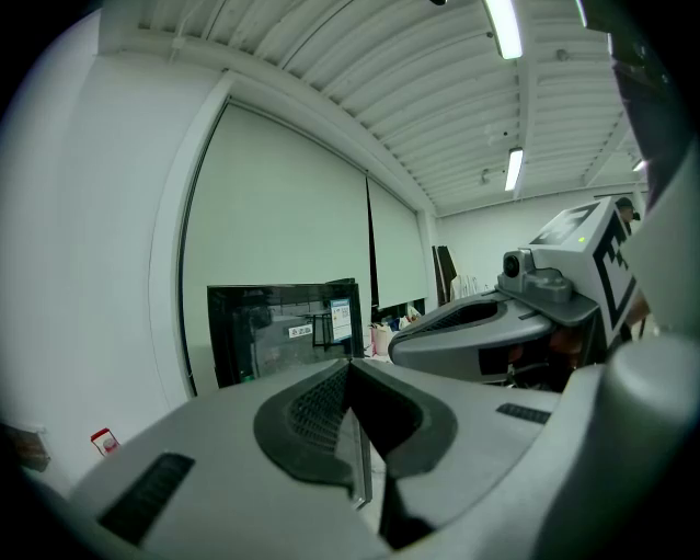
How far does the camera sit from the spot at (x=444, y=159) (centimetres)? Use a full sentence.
Looking through the camera, the spot at (x=444, y=159) is about 203.9 centimetres away.
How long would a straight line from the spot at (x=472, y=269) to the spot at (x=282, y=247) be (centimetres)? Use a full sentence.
A straight line from the spot at (x=472, y=269) to the spot at (x=282, y=247) would be 396.8 centimetres long.
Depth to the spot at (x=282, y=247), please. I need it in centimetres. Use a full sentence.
From the lens, the spot at (x=282, y=247) is about 109.1 centimetres away.
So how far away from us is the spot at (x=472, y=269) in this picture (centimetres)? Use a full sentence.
The spot at (x=472, y=269) has a depth from the camera of 330.2 centimetres.
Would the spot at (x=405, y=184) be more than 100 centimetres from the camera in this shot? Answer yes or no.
yes
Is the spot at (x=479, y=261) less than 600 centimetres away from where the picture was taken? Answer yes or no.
yes
